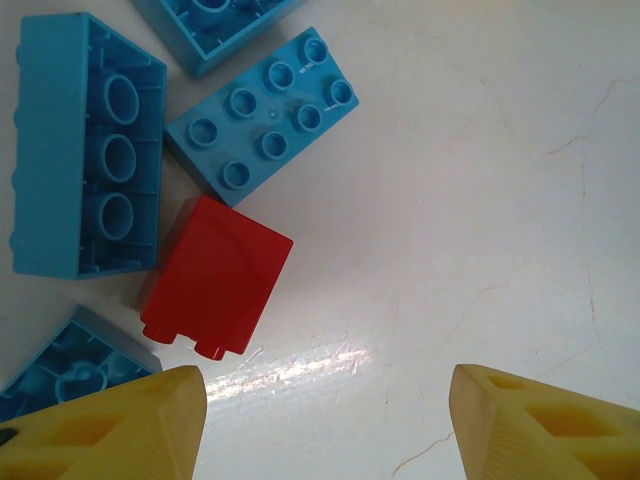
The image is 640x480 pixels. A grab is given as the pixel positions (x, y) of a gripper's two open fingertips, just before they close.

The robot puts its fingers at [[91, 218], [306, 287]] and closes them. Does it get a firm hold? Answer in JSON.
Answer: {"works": false, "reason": "blocked"}

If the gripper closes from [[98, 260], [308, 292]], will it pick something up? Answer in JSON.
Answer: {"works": false, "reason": "blocked"}

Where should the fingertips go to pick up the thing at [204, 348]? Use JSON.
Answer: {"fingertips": [[153, 355], [245, 194]]}

